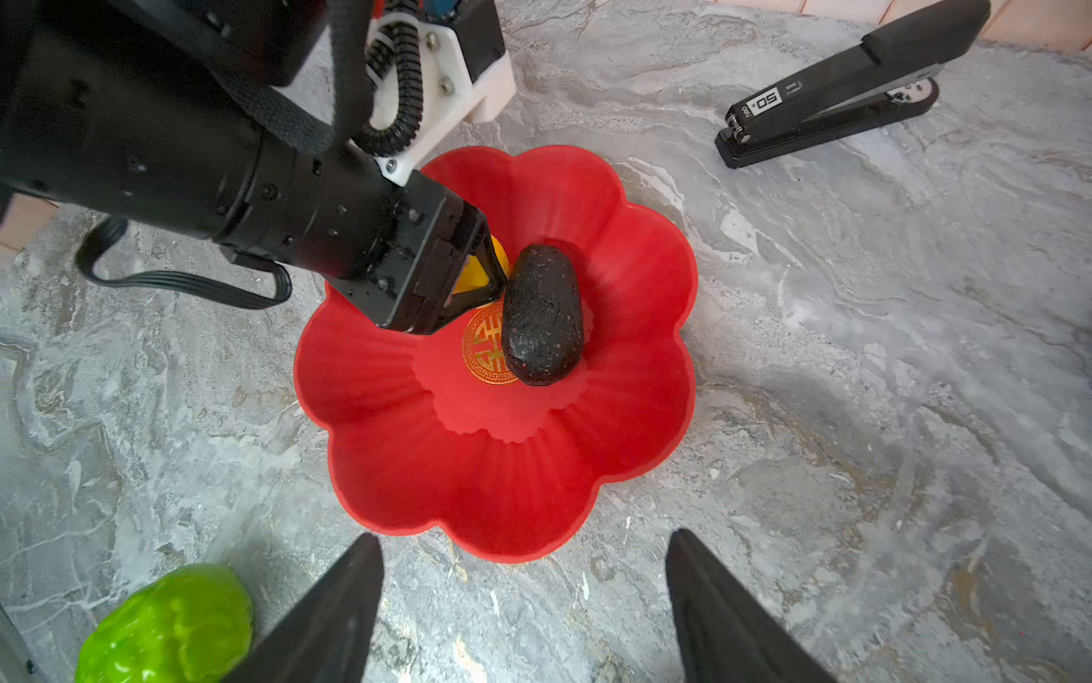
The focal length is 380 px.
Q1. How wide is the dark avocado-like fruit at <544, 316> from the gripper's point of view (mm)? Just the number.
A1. 48

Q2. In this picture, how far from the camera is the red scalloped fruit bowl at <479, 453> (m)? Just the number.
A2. 0.249

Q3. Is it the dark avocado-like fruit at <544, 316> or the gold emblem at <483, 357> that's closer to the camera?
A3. dark avocado-like fruit

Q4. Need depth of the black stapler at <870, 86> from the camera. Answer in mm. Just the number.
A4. 255

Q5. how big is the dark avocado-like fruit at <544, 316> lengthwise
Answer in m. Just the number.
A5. 0.084

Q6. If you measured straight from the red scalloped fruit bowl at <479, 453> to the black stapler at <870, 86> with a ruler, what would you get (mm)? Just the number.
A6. 347

